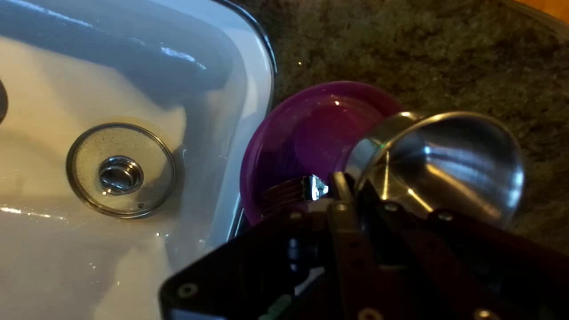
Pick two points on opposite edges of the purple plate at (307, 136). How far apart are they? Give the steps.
Real size ≈ 15.5 cm
Edge pixels: (240, 193), (374, 87)
Apparent size = √((374 - 240)² + (193 - 87)²) = 171 px
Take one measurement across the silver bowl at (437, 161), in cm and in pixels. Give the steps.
Real size ≈ 9.0 cm
Edge pixels: (350, 153), (523, 174)
Apparent size = √((523 - 350)² + (174 - 153)²) = 174 px
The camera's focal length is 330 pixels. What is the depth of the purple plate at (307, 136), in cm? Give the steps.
Depth = focal length × real size / apparent size = 330 × 15.5 / 171 = 29.9 cm
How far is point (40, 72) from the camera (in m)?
0.447
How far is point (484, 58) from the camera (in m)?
0.332
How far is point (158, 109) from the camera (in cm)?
49.2
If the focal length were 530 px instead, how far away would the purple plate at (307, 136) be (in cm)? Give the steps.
Depth = focal length × real size / apparent size = 530 × 15.5 / 171 = 48.0 cm
